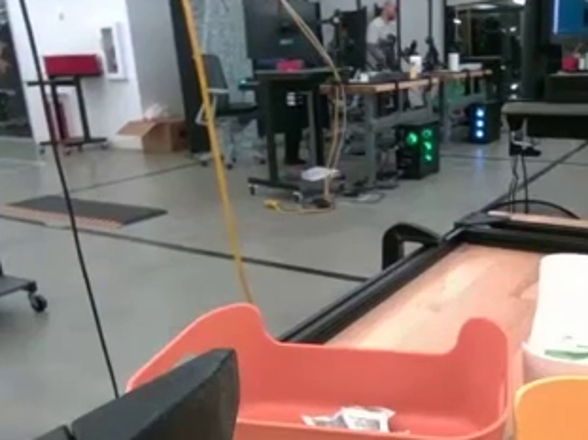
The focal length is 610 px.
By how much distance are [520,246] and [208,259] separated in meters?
2.27

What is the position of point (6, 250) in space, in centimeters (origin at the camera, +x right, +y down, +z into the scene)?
(-144.5, 16.3, 335.5)

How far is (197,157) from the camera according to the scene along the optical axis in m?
4.91

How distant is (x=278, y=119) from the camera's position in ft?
12.85

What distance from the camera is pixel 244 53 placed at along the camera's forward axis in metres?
4.09

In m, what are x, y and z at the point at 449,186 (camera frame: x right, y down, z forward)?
(0.998, -0.218, 3.850)

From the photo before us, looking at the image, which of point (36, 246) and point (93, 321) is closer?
point (93, 321)

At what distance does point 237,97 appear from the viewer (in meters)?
4.17

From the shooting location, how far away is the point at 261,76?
3.71 meters

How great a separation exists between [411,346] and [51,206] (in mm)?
3840

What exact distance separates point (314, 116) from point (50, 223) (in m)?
1.67

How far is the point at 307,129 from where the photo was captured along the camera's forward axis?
403.8 cm

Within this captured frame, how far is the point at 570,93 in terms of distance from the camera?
106.1 centimetres

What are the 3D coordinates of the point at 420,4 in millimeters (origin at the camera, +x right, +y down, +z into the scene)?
(990, -1663, 4744)

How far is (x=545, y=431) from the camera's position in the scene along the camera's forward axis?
0.30m

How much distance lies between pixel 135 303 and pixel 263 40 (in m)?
2.05

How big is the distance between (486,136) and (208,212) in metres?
2.27

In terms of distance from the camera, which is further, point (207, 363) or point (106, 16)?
point (106, 16)

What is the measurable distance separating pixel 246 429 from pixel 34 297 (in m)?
2.51

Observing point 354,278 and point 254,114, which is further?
point 254,114

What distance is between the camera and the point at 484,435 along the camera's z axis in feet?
0.88

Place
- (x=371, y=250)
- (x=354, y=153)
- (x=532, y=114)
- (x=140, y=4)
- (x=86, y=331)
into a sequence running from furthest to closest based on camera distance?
(x=140, y=4) > (x=354, y=153) > (x=371, y=250) > (x=86, y=331) > (x=532, y=114)

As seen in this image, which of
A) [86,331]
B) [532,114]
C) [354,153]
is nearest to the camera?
[532,114]
